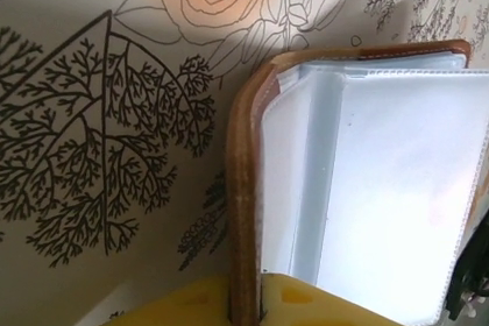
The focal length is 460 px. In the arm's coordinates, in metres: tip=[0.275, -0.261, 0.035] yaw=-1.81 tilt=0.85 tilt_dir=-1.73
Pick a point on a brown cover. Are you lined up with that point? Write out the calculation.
Brown cover: pixel (260, 89)
Where the gripper would land if it went straight down: (174, 251)
Gap right in the picture ≈ 0.019 m
Gap up in the picture ≈ 0.037 m
Picture right, in the arm's axes = (cos(yaw), sin(yaw)) = (cos(-1.81), sin(-1.81)) = (-0.237, -0.972)
Picture up, in the arm's axes = (-sin(yaw), cos(yaw)) = (0.972, -0.237)
Move = gap right * picture right + gap up * picture up = 0.019 * (-0.237, -0.972) + 0.037 * (0.972, -0.237) = (0.031, -0.027) m
Goal = tip + move = (0.275, -0.261) + (0.031, -0.027) = (0.306, -0.288) m
Distance to move = sqrt(0.031^2 + (-0.027)^2) = 0.041 m
Lined up (within 0.02 m)? 0.041 >= 0.02, so no
